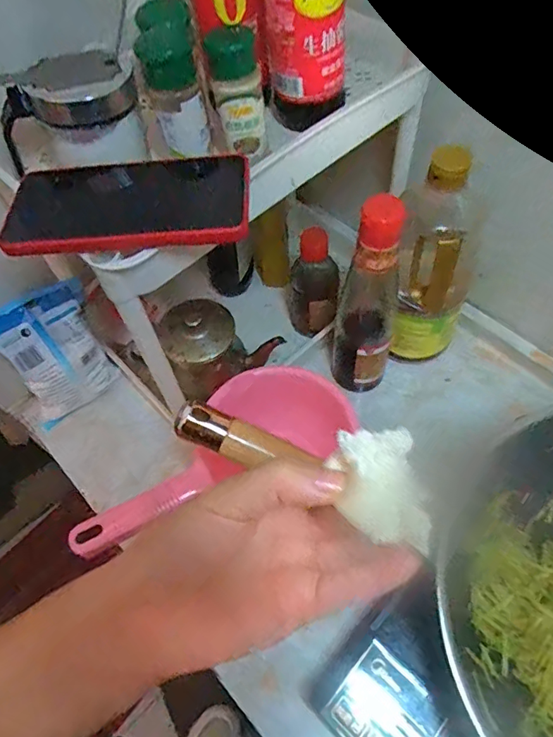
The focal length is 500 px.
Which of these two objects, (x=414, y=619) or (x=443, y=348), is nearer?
(x=414, y=619)

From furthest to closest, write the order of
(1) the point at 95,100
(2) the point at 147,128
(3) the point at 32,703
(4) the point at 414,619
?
1. (4) the point at 414,619
2. (2) the point at 147,128
3. (1) the point at 95,100
4. (3) the point at 32,703

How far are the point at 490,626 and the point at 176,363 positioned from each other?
361 millimetres

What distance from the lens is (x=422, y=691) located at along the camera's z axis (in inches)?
15.54

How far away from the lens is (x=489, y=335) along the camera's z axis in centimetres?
59.4

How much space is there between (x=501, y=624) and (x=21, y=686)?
0.348m

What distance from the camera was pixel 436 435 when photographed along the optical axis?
605 mm

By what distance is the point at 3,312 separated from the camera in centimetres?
49.5

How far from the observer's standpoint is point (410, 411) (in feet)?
1.994

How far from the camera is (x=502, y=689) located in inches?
14.63

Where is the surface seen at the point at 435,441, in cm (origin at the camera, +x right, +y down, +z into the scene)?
(19.3, 8.9, 60.6)

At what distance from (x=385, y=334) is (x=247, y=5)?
307 mm

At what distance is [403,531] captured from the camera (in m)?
0.195

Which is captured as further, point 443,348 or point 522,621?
point 443,348

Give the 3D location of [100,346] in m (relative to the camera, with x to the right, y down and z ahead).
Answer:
(-0.200, -0.025, 0.569)

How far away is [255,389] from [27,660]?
1.138 feet

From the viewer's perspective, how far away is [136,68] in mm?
351

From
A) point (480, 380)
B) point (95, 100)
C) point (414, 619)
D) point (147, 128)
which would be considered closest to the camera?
point (95, 100)

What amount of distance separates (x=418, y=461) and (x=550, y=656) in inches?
10.30

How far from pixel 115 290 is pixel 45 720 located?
9.35 inches

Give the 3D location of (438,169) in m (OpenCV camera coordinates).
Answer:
(0.139, -0.171, 0.429)

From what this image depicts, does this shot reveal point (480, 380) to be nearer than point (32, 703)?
No

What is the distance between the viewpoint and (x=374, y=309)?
49.8 cm
